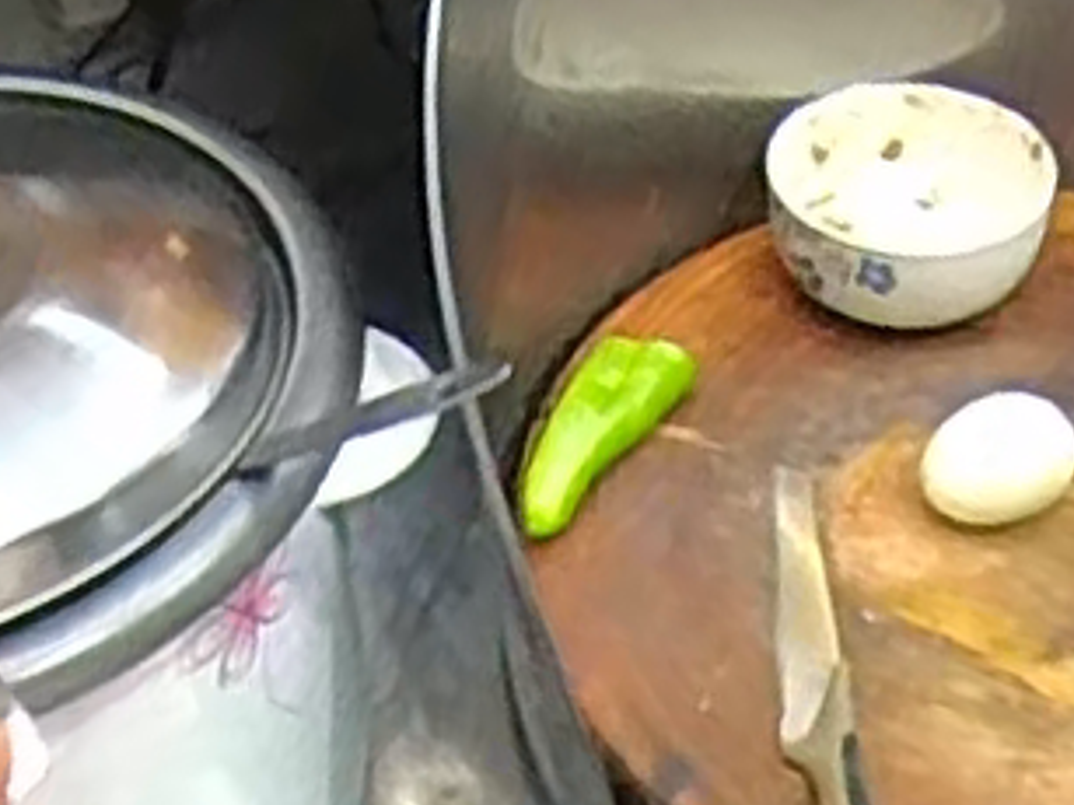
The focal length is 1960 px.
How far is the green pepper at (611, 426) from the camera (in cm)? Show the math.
Edge pixels: (689, 351), (522, 532)
Actual size ≈ 8.9 cm
Size in the image = √((689 − 522)² + (532 − 351)²) = 246 px
Distance from the camera = focal length × actual size ÷ size in the image = 1960 × 8.9 ÷ 246 = 70.9 cm
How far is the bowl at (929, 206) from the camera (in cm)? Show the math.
Edge pixels: (767, 198), (1057, 198)
Actual size ≈ 11.3 cm
Size in the image = 1057 − 767 = 290 px
Distance from the camera = focal length × actual size ÷ size in the image = 1960 × 11.3 ÷ 290 = 76.4 cm
